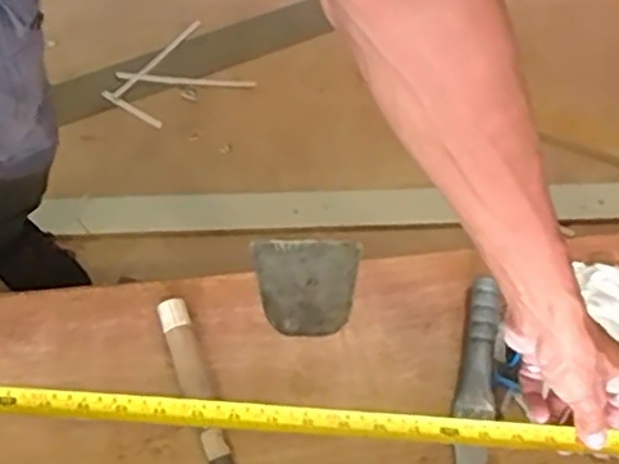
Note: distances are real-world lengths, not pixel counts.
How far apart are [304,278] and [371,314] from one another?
7.3 cm

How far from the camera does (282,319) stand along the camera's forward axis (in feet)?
2.415

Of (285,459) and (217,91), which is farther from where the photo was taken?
(217,91)

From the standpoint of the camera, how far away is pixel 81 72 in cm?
124.2

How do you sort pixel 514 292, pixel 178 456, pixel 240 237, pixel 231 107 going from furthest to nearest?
pixel 231 107 → pixel 240 237 → pixel 178 456 → pixel 514 292

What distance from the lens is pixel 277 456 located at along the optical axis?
2.244ft

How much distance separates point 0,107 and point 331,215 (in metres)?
0.549

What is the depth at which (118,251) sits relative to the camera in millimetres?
1112

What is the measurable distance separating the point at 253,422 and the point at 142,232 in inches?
25.34

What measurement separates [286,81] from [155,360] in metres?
0.676

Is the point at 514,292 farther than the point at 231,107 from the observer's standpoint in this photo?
No

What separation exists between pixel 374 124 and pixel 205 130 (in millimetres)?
271

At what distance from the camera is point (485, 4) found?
351 millimetres

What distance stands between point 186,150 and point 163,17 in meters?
0.268

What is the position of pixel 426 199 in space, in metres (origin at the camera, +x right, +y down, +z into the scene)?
(0.174, -0.049, 1.156)

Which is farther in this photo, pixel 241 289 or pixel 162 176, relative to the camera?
pixel 162 176

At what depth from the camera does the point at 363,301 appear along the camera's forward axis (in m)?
0.750

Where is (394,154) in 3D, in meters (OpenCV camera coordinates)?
(0.131, -0.120, 1.198)

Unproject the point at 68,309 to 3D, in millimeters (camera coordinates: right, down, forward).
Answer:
(-229, 74, 724)

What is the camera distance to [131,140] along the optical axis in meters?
1.219

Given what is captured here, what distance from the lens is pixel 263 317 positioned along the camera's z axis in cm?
73.7

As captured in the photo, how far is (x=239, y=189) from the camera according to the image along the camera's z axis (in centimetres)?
117.6

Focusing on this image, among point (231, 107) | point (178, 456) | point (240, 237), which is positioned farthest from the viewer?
point (231, 107)
